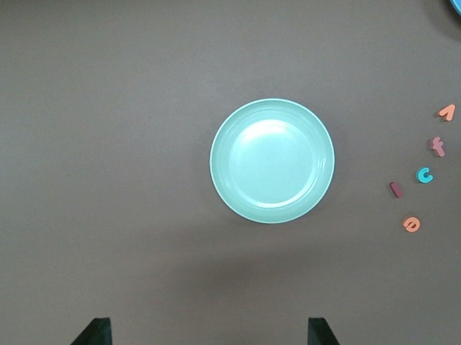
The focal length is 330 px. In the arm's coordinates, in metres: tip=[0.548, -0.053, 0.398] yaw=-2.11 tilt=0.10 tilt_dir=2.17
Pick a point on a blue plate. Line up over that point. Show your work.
Blue plate: pixel (272, 154)
Going straight down, the gripper lands at: (235, 195)
Offset right in the picture ~ 0.061 m
Offset up in the picture ~ 0.064 m
Picture right, in the arm's axes = (cos(yaw), sin(yaw)) = (cos(-2.11), sin(-2.11)) = (-0.513, -0.858)
Picture up, in the arm's axes = (-sin(yaw), cos(yaw)) = (0.858, -0.513)
Move = offset right * picture right + offset up * picture up = 0.061 * (-0.513, -0.858) + 0.064 * (0.858, -0.513) = (0.024, -0.085) m
Goal = tip + move = (0.548, -0.053) + (0.024, -0.085) = (0.572, -0.138) m
Length of the move = sqrt(0.024**2 + (-0.085)**2) = 0.088 m
Lined up already (within 0.02 m)? 0.088 >= 0.02, so no
